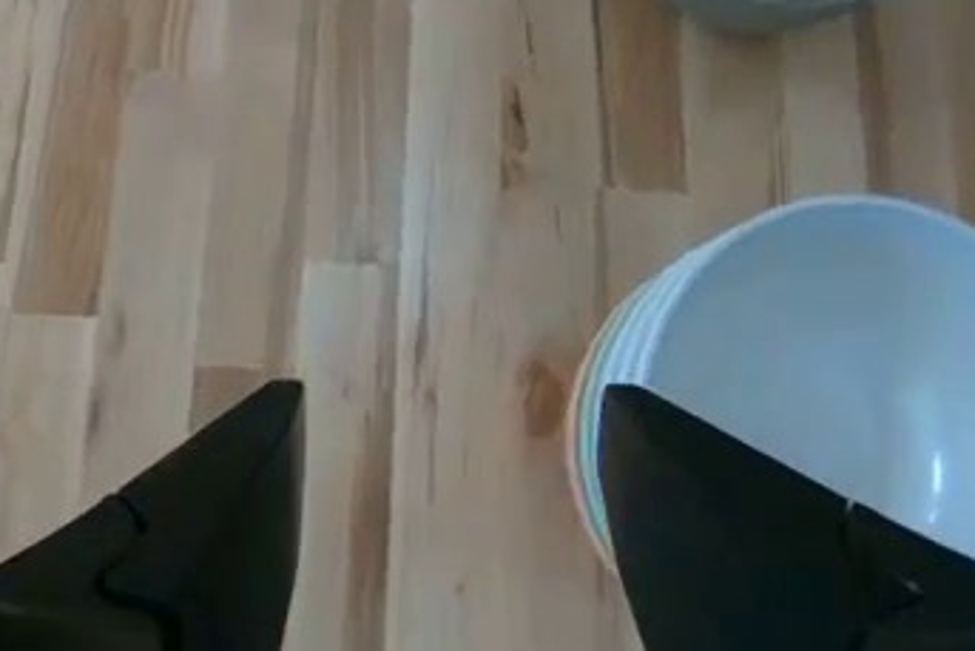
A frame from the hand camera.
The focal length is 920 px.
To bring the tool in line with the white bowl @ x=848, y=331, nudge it right.
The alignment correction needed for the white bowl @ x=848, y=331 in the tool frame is 6 inches right and 3 inches down.
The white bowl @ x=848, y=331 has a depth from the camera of 13 inches.
